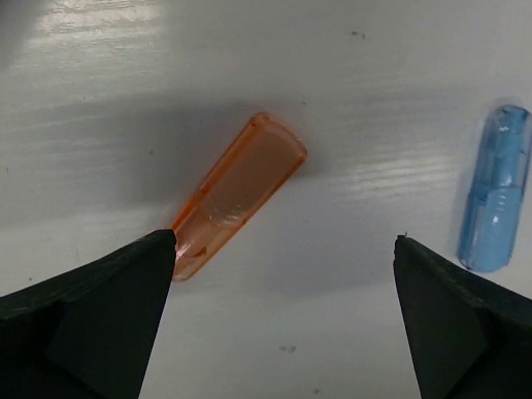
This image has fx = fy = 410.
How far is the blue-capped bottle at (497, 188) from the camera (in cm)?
19.7
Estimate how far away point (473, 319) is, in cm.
8.0
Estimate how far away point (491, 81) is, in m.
0.18
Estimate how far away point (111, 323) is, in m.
0.10
